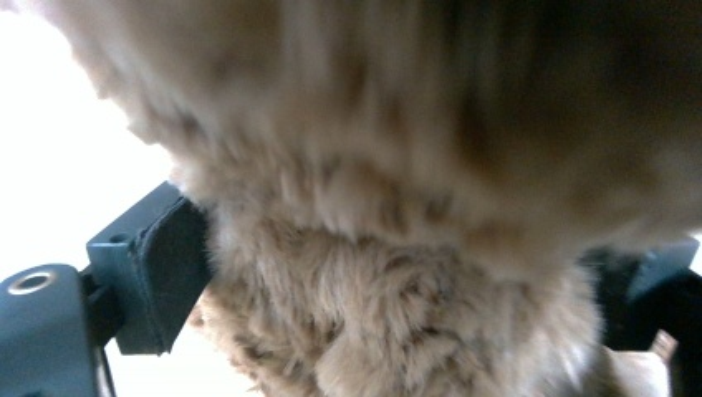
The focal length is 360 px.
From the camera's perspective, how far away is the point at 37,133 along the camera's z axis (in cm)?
23.6

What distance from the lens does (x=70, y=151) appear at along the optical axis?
22.9 centimetres

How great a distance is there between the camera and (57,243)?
0.646 ft

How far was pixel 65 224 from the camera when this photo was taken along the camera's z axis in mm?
203

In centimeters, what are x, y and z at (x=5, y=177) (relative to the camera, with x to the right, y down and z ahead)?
(-20.9, -1.3, 21.6)

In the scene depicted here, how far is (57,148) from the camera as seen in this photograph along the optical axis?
0.230 m

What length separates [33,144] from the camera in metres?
0.231

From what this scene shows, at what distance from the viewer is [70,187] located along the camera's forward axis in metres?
0.215

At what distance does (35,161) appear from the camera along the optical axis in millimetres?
225

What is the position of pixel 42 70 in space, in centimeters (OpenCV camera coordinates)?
(-24.9, -10.4, 28.7)

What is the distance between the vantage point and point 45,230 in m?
0.201
